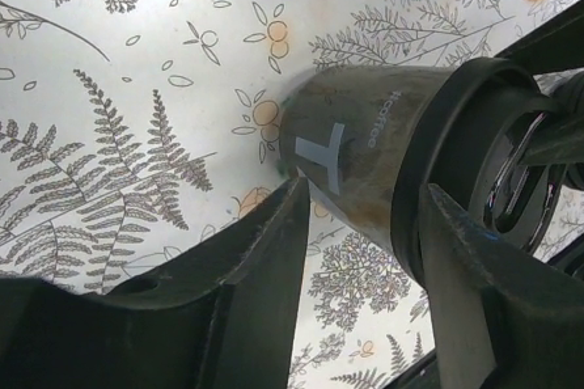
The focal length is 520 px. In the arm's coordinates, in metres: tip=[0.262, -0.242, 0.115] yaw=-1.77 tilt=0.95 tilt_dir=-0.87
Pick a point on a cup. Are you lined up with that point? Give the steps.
Cup: pixel (358, 140)
Where the gripper would land if lowered vertically: (218, 140)
Error right in the image ~ 0.021 m
Error up in the image ~ 0.008 m
Image right, in the arm's axes = (cos(yaw), sin(yaw)) = (cos(-1.77), sin(-1.77)) = (-0.198, -0.980)
Image up, in the arm's axes = (-sin(yaw), cos(yaw)) = (0.980, -0.198)
Move = error right * image right + error up * image up = 0.021 * (-0.198, -0.980) + 0.008 * (0.980, -0.198) = (0.004, -0.022) m
Target = tip + move = (0.262, -0.242) + (0.004, -0.022) = (0.266, -0.264) m
Length of the move = sqrt(0.004**2 + (-0.022)**2) = 0.022 m
Lined up (within 0.02 m)? 0.022 >= 0.02, so no
